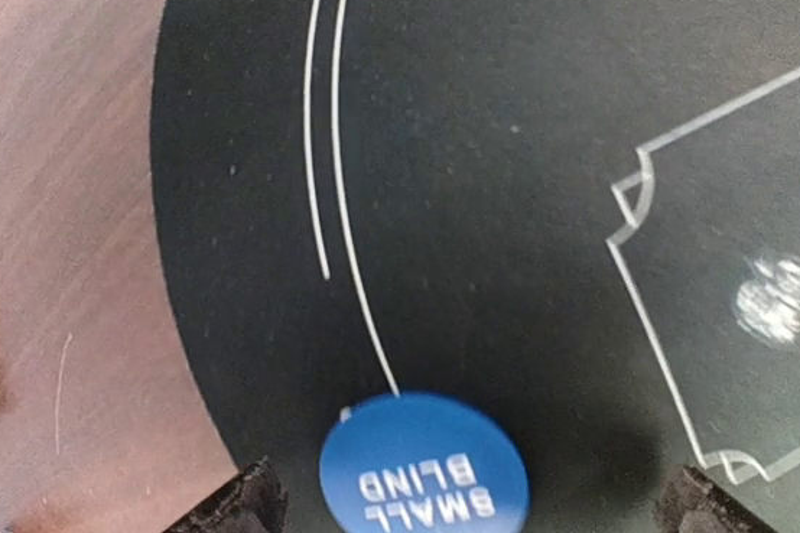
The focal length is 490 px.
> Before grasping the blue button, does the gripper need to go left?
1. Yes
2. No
1
